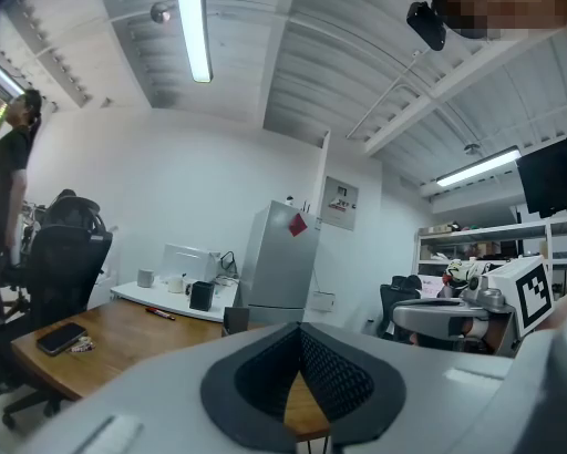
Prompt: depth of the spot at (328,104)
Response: About 5.9 feet

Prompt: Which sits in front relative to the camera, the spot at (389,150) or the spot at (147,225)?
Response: The spot at (147,225)

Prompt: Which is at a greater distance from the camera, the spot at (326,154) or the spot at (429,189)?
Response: The spot at (429,189)

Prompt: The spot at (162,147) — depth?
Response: About 6.1 feet

